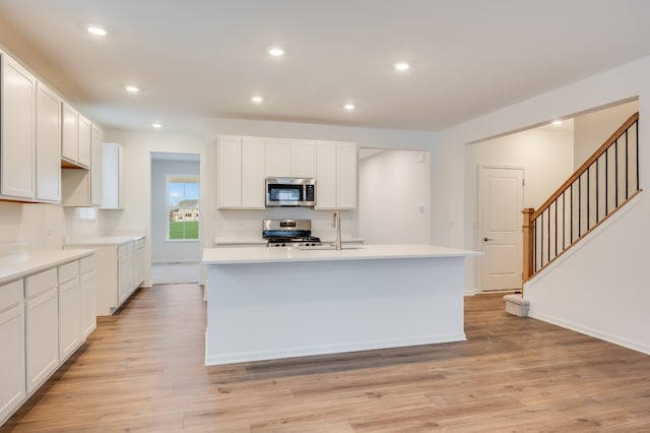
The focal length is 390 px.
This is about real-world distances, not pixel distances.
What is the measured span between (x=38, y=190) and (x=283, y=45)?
92.2 inches

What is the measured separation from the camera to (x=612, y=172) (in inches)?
195

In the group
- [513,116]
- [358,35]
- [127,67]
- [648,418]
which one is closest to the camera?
[648,418]

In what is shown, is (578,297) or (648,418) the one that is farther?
(578,297)

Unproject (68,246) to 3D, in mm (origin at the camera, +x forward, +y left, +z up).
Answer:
(4562, 3033, -354)

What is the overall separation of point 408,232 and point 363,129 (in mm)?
2185

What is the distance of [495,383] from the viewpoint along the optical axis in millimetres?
2773

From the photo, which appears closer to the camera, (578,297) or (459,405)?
(459,405)

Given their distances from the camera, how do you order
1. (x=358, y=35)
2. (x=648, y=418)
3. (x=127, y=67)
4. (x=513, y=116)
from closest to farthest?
(x=648, y=418) → (x=358, y=35) → (x=127, y=67) → (x=513, y=116)

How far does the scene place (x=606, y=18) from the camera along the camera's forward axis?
105 inches

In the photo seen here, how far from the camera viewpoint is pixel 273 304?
3264 mm

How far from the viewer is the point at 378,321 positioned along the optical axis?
11.6 feet

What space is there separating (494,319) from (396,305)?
167 centimetres

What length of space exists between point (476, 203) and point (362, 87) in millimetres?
2991

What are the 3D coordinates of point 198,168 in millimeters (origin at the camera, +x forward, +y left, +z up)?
(10023, 3285, 1253)

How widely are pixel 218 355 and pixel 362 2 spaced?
9.22ft

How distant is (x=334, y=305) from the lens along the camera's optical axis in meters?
3.42

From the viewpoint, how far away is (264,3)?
2.49 metres

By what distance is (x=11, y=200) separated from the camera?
10.4 ft

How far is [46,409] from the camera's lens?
2398mm

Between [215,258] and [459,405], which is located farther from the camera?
[215,258]

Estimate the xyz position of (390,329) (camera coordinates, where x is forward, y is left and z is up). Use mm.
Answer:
(3564, -605, -1046)

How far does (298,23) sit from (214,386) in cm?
264
